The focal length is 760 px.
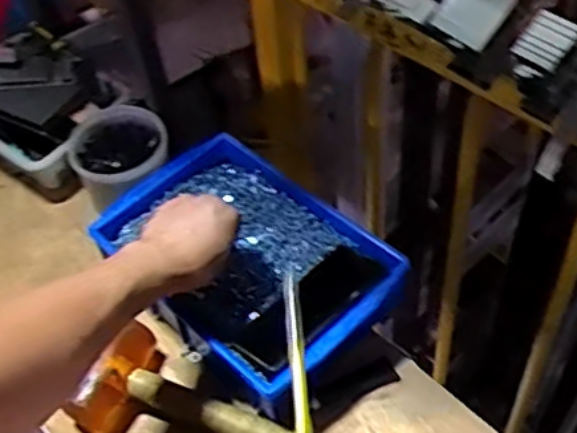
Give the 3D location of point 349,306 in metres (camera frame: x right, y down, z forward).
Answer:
(0.060, 0.088, 0.742)

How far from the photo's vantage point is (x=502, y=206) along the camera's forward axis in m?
1.750

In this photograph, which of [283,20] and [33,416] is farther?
[283,20]

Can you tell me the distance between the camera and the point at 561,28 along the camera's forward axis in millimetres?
570

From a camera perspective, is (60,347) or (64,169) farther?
(64,169)

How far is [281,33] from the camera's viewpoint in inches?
38.99

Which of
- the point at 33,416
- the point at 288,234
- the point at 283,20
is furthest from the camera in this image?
the point at 283,20

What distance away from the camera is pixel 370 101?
37.76 inches

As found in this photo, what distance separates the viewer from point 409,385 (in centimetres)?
77.7

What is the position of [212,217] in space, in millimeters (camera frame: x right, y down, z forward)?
(-72, 1, 720)

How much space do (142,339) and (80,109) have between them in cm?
35.4

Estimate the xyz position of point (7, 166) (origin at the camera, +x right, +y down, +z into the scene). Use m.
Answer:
(-0.389, -0.069, 1.041)

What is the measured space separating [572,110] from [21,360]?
1.551 feet

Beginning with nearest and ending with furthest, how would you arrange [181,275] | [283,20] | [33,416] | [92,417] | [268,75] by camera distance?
1. [33,416]
2. [181,275]
3. [92,417]
4. [283,20]
5. [268,75]

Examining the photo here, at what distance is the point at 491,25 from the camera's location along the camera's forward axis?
597 mm

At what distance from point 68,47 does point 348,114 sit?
421mm

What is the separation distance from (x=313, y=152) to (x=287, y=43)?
0.273 m

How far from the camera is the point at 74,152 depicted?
0.981 meters

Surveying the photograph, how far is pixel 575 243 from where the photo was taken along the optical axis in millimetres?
812

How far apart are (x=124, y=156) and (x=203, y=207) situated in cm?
29.3

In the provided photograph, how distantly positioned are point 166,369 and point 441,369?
0.563m

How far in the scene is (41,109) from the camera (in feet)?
3.337

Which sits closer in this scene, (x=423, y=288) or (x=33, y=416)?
(x=33, y=416)
